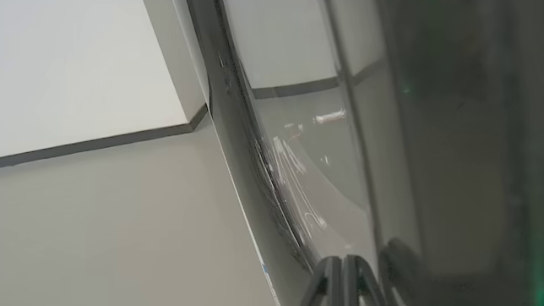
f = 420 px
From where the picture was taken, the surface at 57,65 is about 1.45 m away.
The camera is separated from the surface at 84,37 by 1.42 m.
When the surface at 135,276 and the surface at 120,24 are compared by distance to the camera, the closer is the surface at 135,276.
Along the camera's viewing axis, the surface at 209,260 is 0.85 m out.
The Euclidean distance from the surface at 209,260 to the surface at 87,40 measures 0.92 m.
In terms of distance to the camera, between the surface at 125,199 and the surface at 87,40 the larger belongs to the surface at 87,40.
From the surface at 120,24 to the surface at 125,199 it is 0.58 m.
